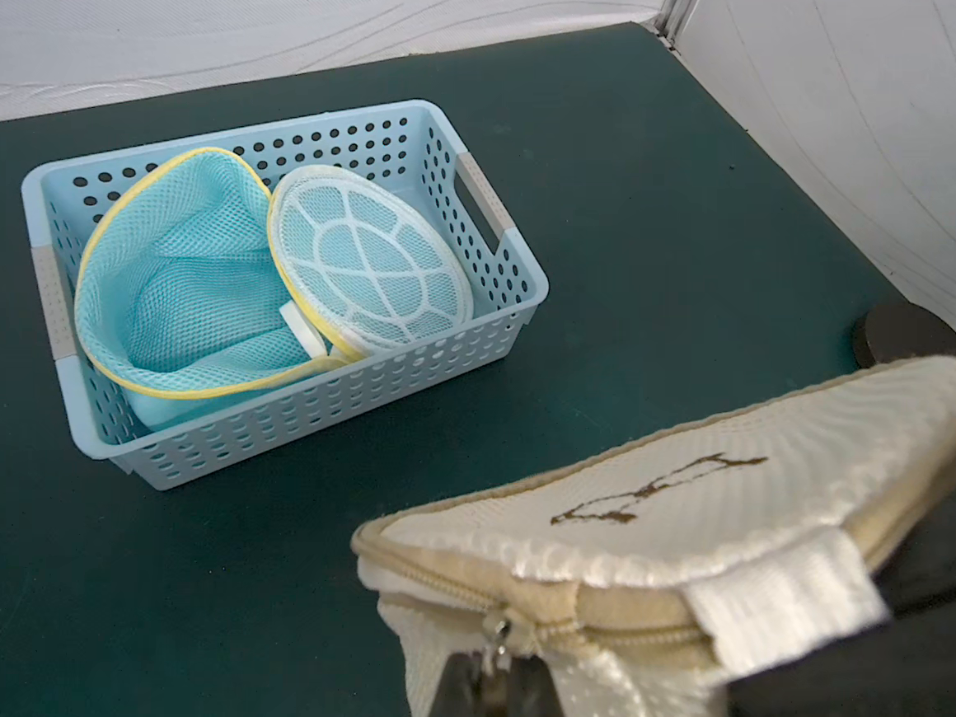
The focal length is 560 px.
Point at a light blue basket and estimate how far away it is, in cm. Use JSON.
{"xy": [400, 141], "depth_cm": 47.9}
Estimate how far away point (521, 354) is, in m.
0.463
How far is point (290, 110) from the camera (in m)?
0.548
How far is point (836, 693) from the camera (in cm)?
7.5
